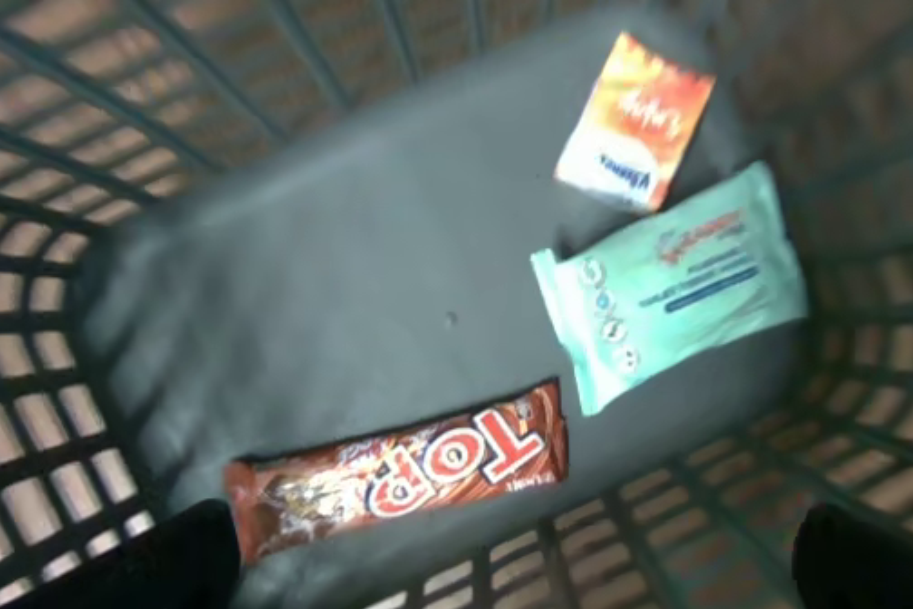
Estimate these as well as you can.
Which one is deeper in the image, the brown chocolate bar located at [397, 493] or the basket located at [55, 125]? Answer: the brown chocolate bar
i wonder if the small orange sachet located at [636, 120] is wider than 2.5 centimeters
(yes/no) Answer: yes
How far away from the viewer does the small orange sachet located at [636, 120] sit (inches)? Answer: 11.1 inches
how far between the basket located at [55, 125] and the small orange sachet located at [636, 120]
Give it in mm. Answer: 237 millimeters
